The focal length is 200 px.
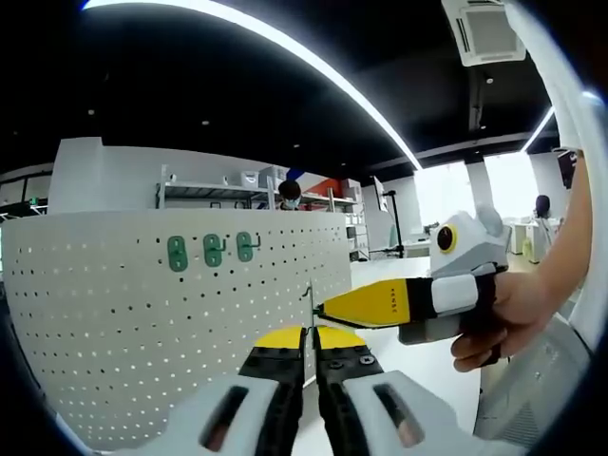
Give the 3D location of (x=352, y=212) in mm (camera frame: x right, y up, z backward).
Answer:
(1077, 476, -4630)

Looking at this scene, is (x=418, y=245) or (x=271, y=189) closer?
(x=271, y=189)

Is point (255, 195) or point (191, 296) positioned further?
point (255, 195)

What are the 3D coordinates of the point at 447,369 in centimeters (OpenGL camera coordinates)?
(30.3, -29.3, -27.5)

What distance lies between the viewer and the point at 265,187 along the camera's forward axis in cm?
286.2

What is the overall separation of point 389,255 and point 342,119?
2.22 m

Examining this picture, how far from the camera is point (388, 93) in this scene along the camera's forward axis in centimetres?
227.3

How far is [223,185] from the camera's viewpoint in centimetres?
232.8

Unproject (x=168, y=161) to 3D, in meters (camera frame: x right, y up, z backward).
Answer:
(-1.912, 0.976, -2.176)

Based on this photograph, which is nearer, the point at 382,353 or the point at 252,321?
the point at 252,321

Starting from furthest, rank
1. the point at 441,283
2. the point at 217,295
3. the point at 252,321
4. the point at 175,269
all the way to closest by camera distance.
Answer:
1. the point at 252,321
2. the point at 217,295
3. the point at 175,269
4. the point at 441,283

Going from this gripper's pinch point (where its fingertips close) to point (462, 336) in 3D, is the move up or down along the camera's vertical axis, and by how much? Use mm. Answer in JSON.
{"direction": "down", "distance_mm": 40}

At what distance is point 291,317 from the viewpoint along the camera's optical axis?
341 millimetres

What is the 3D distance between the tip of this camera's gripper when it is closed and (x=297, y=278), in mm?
244

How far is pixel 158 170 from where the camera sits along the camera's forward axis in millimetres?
2057

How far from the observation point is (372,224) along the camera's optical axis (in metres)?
5.54

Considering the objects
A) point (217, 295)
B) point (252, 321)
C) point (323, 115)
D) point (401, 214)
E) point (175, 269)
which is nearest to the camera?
point (175, 269)

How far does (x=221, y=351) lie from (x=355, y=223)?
14.882 ft

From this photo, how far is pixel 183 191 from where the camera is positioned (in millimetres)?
2045

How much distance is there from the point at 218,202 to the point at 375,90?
9.373 ft

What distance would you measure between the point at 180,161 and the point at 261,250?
2832mm

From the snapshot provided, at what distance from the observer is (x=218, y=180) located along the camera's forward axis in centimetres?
276.4

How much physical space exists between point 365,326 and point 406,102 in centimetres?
356.8

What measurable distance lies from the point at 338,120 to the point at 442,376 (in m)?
3.36

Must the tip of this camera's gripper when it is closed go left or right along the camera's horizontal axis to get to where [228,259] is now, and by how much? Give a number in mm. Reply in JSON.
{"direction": "left", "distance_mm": 108}

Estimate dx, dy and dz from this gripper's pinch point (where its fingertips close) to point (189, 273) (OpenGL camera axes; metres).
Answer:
(-0.147, -0.001, -0.097)

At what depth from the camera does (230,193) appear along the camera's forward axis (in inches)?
103.66
